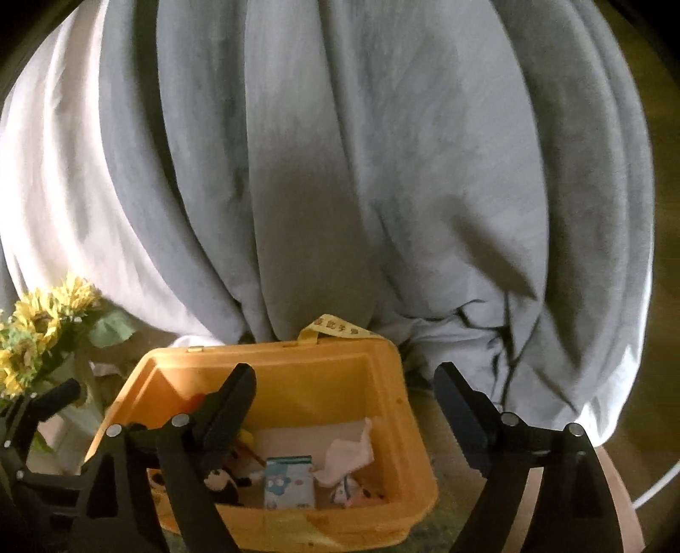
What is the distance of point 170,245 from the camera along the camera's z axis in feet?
0.855

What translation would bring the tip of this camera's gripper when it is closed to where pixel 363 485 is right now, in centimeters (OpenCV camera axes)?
(1.8, 14.8, 7.2)

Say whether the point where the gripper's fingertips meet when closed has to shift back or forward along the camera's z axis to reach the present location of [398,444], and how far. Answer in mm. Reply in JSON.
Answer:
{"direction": "forward", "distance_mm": 34}

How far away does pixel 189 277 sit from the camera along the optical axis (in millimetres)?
288

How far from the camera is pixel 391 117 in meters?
0.215

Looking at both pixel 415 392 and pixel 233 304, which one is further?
pixel 415 392

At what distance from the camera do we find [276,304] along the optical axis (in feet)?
1.011

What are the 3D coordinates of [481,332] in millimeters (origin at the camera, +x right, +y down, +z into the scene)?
(194, 55, 328)

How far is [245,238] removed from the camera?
0.937 ft

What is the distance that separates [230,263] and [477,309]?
1.051ft

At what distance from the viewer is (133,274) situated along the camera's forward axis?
1.070 ft

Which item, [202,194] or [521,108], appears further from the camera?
[202,194]

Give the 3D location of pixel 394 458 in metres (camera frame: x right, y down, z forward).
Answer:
(0.036, 0.117, 0.156)

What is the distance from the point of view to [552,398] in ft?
0.713

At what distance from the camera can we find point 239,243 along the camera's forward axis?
284mm

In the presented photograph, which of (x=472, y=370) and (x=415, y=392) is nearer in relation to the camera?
(x=472, y=370)

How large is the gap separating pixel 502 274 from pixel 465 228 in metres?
0.074

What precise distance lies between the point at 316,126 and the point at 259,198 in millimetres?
88

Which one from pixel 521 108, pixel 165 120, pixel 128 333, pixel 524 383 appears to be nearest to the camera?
pixel 521 108

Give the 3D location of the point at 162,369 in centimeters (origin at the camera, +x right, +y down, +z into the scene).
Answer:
(-22.1, 9.4, 25.6)

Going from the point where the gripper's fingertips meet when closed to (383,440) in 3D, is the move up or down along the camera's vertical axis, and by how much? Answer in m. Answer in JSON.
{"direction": "down", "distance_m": 0.087}

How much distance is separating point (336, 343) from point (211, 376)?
0.151 metres

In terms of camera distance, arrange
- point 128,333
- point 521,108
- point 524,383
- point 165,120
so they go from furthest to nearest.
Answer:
point 128,333 → point 524,383 → point 165,120 → point 521,108

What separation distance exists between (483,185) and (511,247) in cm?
6.4

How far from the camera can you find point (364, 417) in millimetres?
313

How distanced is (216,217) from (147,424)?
0.251 metres

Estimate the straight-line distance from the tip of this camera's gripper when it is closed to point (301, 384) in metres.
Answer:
0.168
